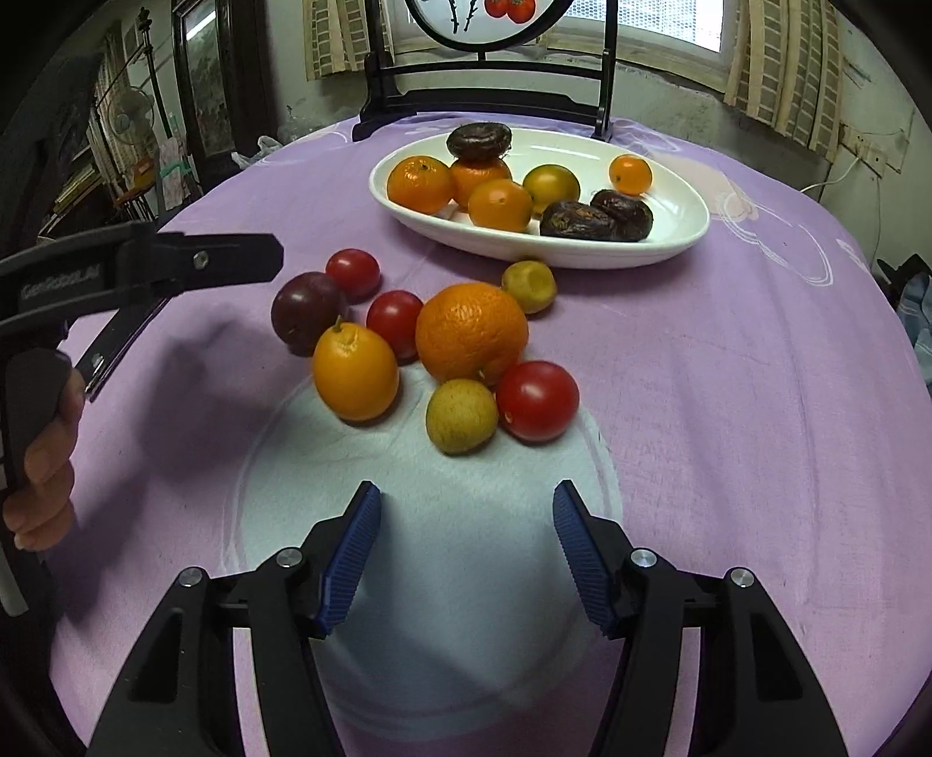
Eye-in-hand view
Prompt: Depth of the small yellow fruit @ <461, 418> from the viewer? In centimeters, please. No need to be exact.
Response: 12 centimeters

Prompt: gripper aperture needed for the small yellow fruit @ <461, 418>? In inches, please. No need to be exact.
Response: 1 inch

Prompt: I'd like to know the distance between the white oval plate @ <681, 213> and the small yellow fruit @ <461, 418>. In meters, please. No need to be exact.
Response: 0.24 meters

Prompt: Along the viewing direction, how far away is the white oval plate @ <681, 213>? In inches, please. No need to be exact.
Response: 8 inches

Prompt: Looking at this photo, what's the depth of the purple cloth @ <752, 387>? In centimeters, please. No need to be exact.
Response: 15 centimeters

